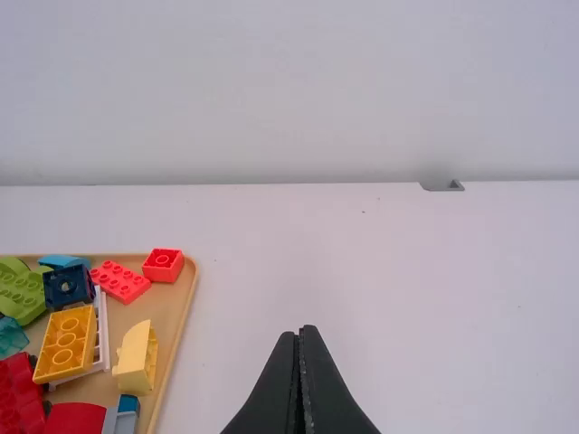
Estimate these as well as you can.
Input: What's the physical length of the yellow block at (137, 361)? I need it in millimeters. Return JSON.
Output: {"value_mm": 52}
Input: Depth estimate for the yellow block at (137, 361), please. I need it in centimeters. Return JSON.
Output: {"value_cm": 26.0}
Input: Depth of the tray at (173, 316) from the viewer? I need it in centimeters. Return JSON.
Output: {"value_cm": 33.2}
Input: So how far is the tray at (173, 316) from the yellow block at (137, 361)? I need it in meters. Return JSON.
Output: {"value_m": 0.073}
